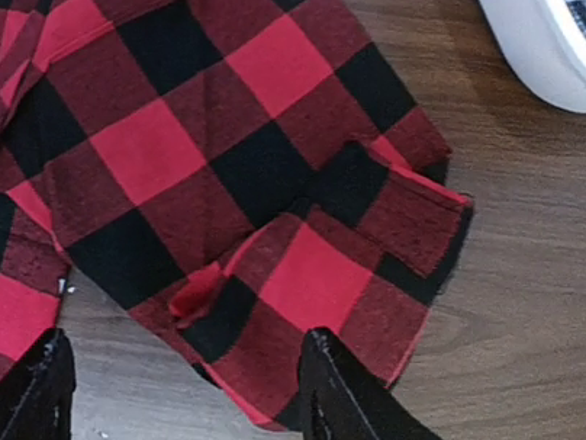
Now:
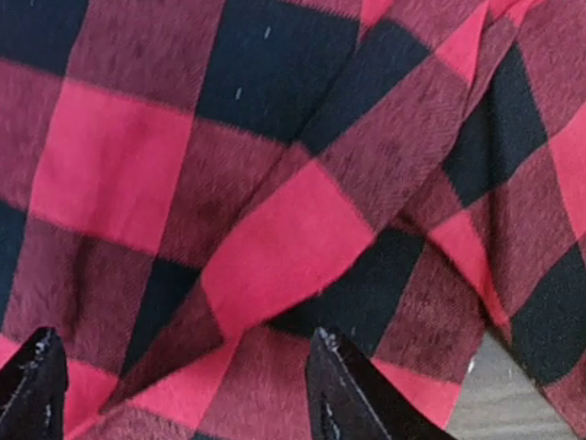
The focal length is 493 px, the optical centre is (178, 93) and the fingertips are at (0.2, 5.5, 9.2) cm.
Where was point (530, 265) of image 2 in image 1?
[81, 217]
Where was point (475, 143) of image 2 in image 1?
[27, 140]
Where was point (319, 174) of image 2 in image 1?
out of view
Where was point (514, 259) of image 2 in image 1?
[60, 211]
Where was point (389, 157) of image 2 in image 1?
out of view
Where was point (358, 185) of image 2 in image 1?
out of view
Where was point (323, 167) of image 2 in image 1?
out of view
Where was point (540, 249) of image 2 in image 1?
[91, 208]
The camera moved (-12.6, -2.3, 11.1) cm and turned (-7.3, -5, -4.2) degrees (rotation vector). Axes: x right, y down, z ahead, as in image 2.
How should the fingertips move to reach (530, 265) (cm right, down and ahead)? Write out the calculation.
In image 1: (81, 217)
Lens distortion: too large to triangulate
Depth by eye ≈ 10.9 cm
Right of the camera ≈ 10.0 cm
Down from the camera ≈ 4.9 cm
From the fingertips = (right, down, depth) - fingertips = (10.0, 4.9, 10.9) - (0.2, 5.5, 9.2) = (9.8, -0.6, 1.7) cm
Between the fingers? no
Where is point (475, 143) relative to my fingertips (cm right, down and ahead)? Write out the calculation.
In image 1: (27, 140)
Lens distortion: too large to triangulate
Depth by eye ≈ 11.2 cm
Right of the camera ≈ 7.7 cm
Down from the camera ≈ 1.3 cm
From the fingertips = (right, down, depth) - fingertips = (7.7, 1.3, 11.2) - (0.2, 5.5, 9.2) = (7.5, -4.2, 2.0) cm
Between the fingers? no
